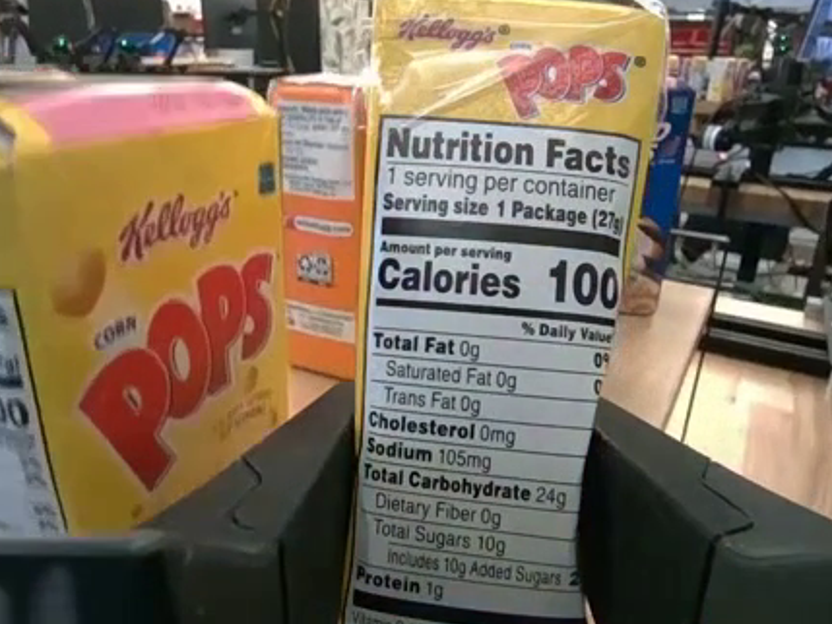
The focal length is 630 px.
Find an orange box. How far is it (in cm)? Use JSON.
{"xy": [317, 101], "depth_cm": 23.2}
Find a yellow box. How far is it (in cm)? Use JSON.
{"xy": [72, 221], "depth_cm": 9.7}
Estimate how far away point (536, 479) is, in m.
0.08
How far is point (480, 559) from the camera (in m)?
0.09
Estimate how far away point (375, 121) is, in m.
0.08
